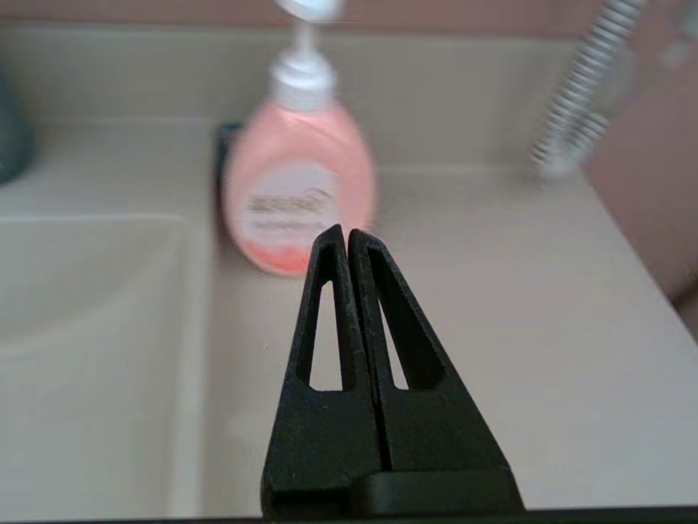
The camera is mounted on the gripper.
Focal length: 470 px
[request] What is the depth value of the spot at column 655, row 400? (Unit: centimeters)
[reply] 35.4 cm, roughly.
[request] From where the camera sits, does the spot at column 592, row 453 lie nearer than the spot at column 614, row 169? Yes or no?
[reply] yes
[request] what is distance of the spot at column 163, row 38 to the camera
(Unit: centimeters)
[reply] About 33.8 cm from the camera.
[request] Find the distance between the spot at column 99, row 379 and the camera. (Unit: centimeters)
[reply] The depth is 34.0 cm.
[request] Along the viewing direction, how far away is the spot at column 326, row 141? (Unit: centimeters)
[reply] Close to 28.8 cm.
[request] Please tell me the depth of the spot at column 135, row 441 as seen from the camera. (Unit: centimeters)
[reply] Estimated at 31.2 cm.
